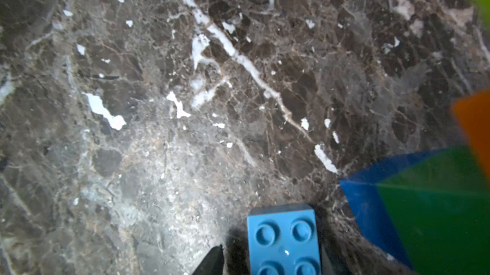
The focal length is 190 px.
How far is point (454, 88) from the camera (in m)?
0.11
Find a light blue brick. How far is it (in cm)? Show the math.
Position in the image: (282, 234)
Opposite edges: (249, 251), (318, 244)
Size in pixels = √((318 - 249)² + (251 - 244)²) = 69 px
True size ≈ 3.1 cm
Depth = focal length × true size / size in pixels = 190 × 3.1 / 69 = 8.5 cm
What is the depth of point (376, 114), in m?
0.11
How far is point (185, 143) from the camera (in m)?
0.11
